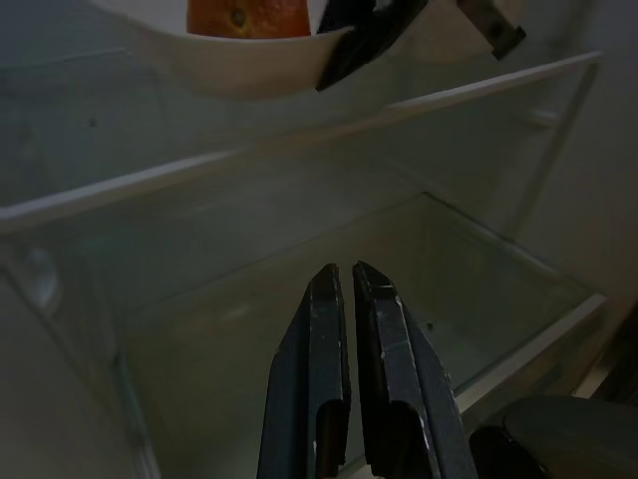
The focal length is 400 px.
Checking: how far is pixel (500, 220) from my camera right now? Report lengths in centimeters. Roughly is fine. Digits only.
47

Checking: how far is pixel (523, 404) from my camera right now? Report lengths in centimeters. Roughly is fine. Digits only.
33

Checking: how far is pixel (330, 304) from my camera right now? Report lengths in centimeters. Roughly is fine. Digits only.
8

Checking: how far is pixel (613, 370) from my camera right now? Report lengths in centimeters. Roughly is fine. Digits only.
44

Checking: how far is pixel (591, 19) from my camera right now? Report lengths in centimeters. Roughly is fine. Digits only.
33

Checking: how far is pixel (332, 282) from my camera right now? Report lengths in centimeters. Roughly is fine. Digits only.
9

